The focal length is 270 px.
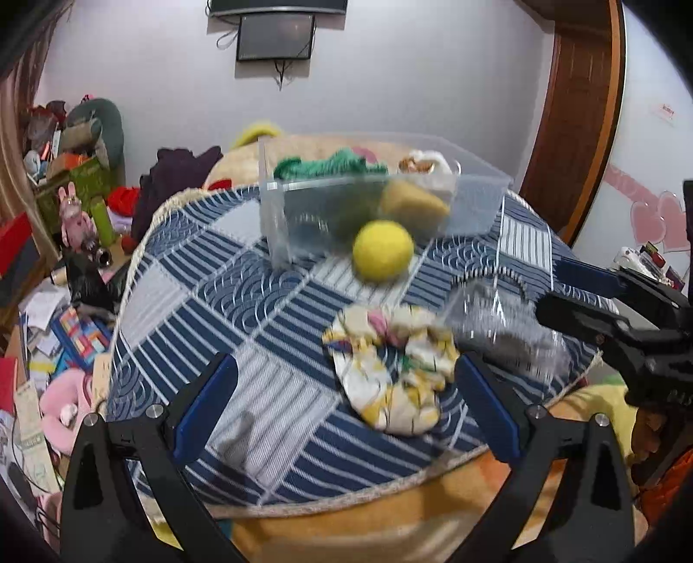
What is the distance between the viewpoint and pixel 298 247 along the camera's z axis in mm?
221

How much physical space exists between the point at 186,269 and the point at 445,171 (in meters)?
0.28

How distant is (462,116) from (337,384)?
1994 mm

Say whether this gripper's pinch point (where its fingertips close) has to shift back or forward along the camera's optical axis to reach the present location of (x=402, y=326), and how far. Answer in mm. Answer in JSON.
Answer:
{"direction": "forward", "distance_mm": 29}

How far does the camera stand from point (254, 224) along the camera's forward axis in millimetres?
271

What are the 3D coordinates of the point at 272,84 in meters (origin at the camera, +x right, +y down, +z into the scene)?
(-0.410, -1.078, 1.131)

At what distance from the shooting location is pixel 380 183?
0.650 ft

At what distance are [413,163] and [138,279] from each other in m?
0.32

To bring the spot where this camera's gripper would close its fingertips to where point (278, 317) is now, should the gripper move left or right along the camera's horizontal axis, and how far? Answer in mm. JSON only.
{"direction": "left", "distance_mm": 49}

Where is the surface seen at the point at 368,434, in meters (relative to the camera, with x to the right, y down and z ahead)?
(0.012, 0.085, 0.128)

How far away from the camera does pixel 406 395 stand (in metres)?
0.13

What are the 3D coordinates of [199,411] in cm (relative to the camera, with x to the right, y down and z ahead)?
(-4.8, 4.3, 7.0)

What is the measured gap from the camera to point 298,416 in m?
0.14

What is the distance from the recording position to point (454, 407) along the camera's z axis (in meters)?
0.14

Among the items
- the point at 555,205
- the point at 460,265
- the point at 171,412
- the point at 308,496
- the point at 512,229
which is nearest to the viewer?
the point at 171,412

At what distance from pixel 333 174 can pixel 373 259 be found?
76mm

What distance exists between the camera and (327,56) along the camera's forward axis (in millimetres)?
1090

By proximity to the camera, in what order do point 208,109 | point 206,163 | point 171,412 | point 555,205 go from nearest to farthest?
1. point 171,412
2. point 206,163
3. point 208,109
4. point 555,205

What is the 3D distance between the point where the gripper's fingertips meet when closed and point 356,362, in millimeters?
24

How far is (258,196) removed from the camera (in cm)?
32.0

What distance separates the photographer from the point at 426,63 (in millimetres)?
1199

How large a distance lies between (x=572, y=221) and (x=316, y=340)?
1536 mm

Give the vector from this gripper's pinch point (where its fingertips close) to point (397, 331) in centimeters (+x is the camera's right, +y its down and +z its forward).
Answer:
(3.2, -0.3, 3.1)

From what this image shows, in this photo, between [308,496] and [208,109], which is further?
[208,109]

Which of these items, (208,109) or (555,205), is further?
(555,205)

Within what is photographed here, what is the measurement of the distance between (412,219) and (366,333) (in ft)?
0.41

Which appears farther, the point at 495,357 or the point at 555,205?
the point at 555,205
